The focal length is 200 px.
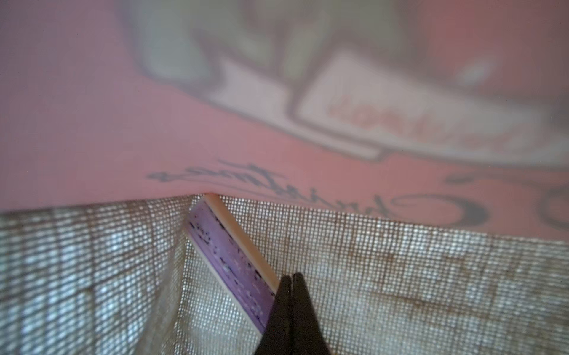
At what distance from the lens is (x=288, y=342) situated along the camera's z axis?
61 millimetres

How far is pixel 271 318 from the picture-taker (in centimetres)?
7.0

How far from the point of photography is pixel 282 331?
0.212ft

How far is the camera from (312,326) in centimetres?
6.6

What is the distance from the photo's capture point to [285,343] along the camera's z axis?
61 mm

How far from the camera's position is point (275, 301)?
78mm

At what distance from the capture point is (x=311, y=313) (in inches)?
2.84
